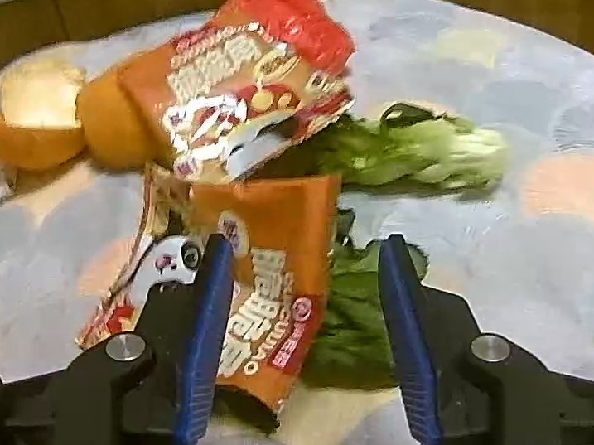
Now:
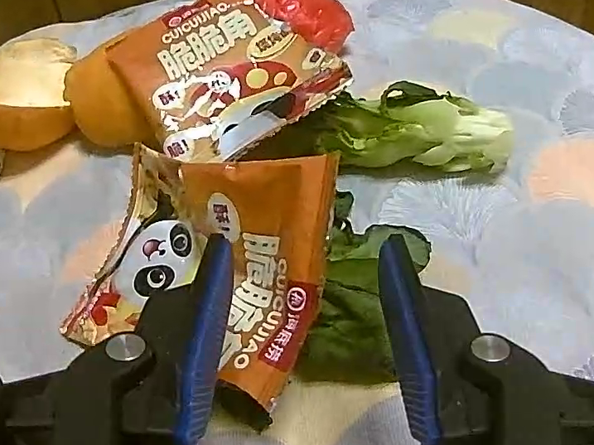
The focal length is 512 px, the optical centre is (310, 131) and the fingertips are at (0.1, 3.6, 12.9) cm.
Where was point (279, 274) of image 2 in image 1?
[286, 287]
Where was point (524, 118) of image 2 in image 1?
[520, 135]
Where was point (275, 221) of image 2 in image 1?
[281, 237]
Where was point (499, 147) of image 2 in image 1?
[494, 164]
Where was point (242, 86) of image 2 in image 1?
[248, 108]
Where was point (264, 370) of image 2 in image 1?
[272, 375]
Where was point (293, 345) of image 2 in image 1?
[299, 353]
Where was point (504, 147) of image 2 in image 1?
[499, 164]
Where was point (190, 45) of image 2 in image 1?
[197, 69]
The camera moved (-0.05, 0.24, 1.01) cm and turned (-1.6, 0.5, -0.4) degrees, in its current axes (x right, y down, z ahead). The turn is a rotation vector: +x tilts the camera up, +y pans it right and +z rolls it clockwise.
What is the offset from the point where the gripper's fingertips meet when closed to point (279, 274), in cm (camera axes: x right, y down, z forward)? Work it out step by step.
In image 1: (286, 287)
Lens distortion: small
Without the rotation = (286, 287) rotated by (1.6, -0.5, 0.4) degrees = (281, 271)
Disparity in y = 271 - 274 = -3 px, too small to triangulate
Estimated depth ≈ 13.6 cm
Right of the camera = (x - centre x) · depth / focal length = (279 - 310) · 13.6 / 512 = -0.8 cm
Down from the camera = (y - centre y) · depth / focal length = (274 - 131) · 13.6 / 512 = 3.8 cm
Offset = (right, down, depth) - fingertips = (-0.8, 3.8, 13.6) - (0.1, 3.6, 12.9) = (-0.9, 0.2, 0.7) cm
Would closing now pinch that exact spot? maybe
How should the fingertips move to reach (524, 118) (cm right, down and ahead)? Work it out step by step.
In image 1: (520, 135)
Lens distortion: too large to triangulate
Estimated depth ≈ 23.0 cm
Right of the camera ≈ 10.3 cm
Down from the camera ≈ -0.7 cm
Offset = (right, down, depth) - fingertips = (10.3, -0.7, 23.0) - (0.1, 3.6, 12.9) = (10.2, -4.3, 10.1) cm
Would closing now pinch that exact spot? no
